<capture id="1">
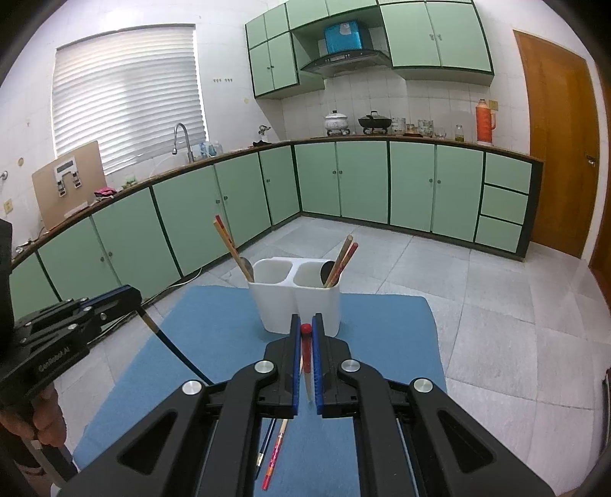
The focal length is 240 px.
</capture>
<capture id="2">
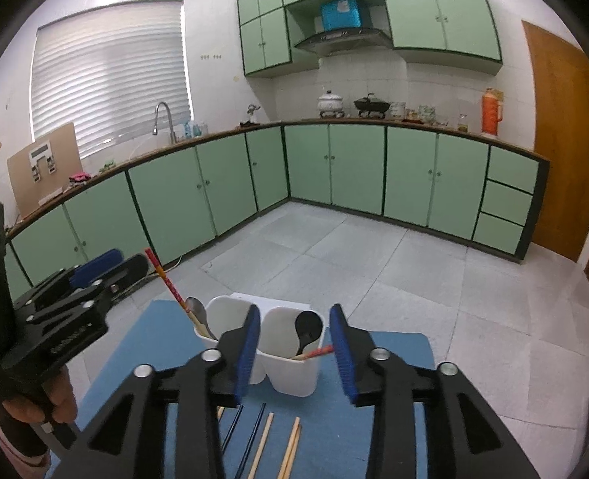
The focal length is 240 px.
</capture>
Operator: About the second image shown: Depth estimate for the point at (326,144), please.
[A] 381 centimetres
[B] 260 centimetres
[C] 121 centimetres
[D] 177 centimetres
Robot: D
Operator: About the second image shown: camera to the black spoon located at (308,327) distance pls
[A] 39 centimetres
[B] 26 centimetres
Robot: B
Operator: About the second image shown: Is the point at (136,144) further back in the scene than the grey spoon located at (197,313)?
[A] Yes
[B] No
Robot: A
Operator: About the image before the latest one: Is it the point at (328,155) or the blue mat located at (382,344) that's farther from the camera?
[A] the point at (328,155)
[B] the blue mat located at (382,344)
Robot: A
